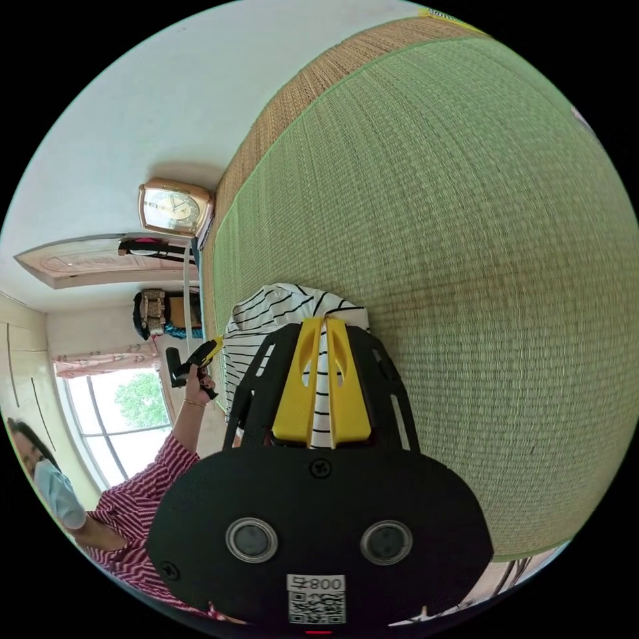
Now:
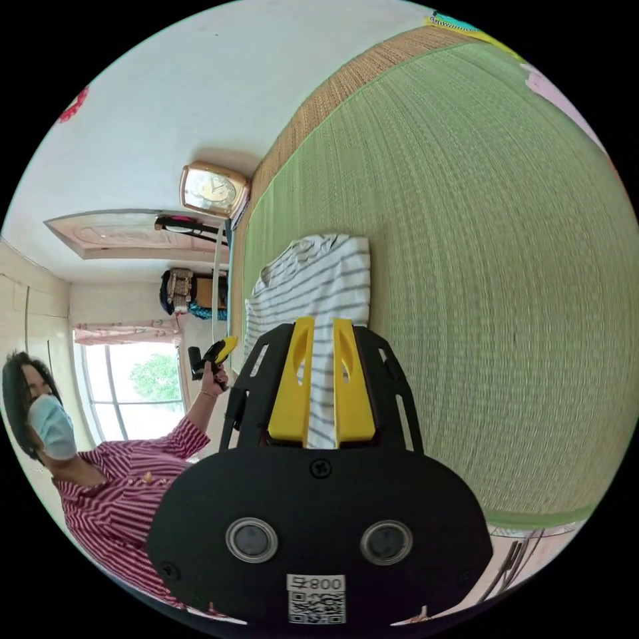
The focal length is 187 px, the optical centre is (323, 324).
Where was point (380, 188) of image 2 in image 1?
[383, 227]
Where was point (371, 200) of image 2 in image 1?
[370, 243]
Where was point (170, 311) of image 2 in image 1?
[145, 336]
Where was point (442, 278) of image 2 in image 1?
[471, 380]
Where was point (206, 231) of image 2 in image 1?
[172, 252]
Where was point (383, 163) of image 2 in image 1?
[386, 186]
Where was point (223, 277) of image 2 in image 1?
[195, 294]
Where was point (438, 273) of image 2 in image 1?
[467, 373]
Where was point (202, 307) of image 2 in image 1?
[177, 327]
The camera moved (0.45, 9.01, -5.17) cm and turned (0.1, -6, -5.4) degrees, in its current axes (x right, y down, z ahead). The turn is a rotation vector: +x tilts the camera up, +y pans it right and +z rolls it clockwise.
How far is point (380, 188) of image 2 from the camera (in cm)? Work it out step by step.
Same point in image 1: (383, 227)
Lens distortion: too large to triangulate
Estimated depth ≈ 18.9 cm
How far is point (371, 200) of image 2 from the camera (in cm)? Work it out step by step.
Same point in image 1: (370, 243)
Lens distortion: too large to triangulate
Estimated depth ≈ 20.2 cm
